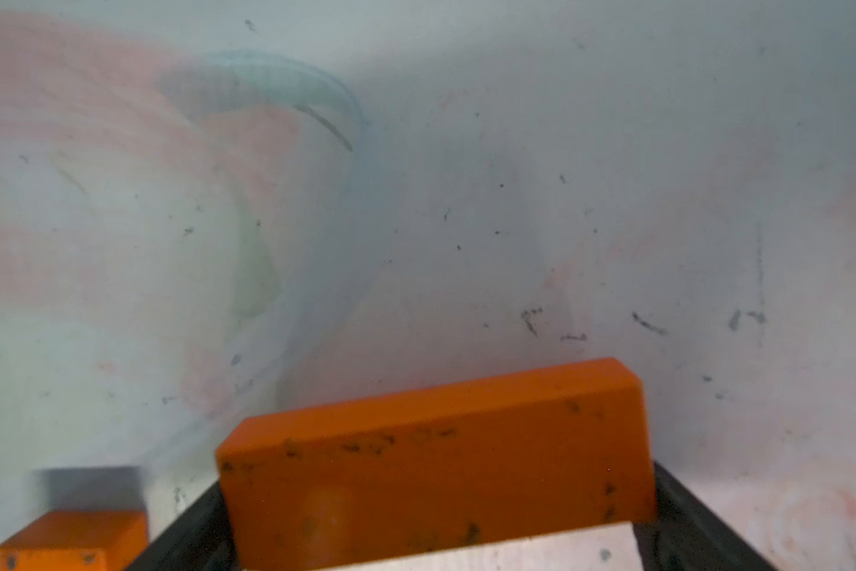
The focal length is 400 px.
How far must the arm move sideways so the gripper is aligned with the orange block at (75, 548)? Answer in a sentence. The side offset from the fingertips to the orange block at (75, 548) works out to 89 millimetres to the left.
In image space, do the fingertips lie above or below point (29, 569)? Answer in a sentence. The fingertips appear above point (29, 569) in the camera image.
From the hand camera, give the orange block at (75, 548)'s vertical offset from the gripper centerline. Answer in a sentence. On the wrist cam picture, the orange block at (75, 548) is away from where the fingers aim, vertically, by 17 millimetres down.
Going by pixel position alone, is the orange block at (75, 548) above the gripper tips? No.
